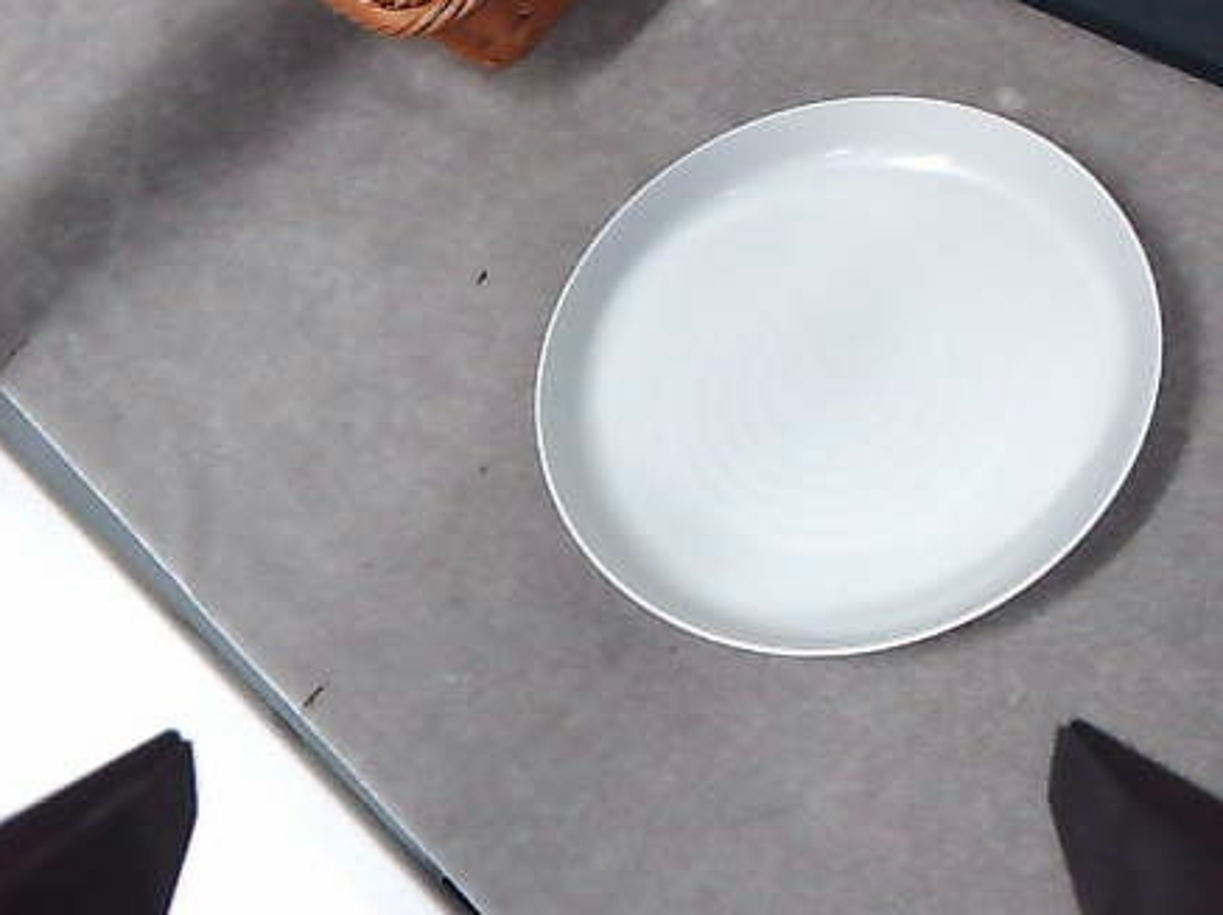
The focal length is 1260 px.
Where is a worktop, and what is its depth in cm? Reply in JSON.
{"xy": [270, 356], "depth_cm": 47.6}
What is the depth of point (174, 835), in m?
0.118
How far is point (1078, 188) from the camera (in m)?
0.372
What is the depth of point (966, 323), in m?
0.381
